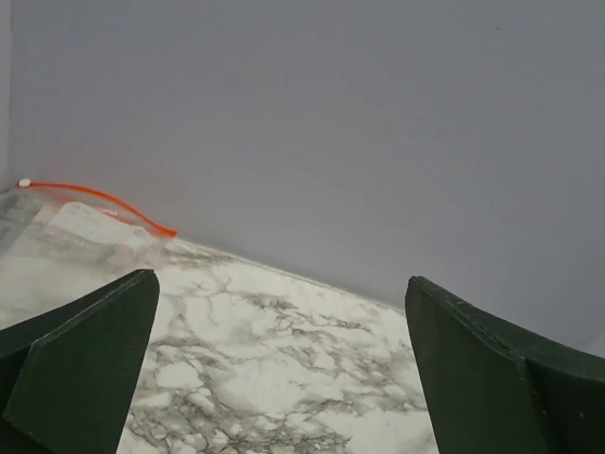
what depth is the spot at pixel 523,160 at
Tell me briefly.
The depth of the spot at pixel 523,160 is 66.4 centimetres.
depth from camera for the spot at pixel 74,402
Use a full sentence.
The distance from the camera to the spot at pixel 74,402 comes out to 9.3 centimetres.
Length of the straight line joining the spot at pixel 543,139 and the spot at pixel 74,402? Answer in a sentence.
distance from the spot at pixel 543,139 to the spot at pixel 74,402 is roughly 70.9 centimetres
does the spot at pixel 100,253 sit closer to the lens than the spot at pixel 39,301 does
No.
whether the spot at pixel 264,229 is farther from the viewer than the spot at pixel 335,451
Yes.
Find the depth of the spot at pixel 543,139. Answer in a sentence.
The camera sees the spot at pixel 543,139 at a depth of 64.4 centimetres.
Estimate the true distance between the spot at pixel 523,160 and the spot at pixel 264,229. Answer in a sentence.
The vector from the spot at pixel 523,160 to the spot at pixel 264,229 has a length of 42.8 centimetres.
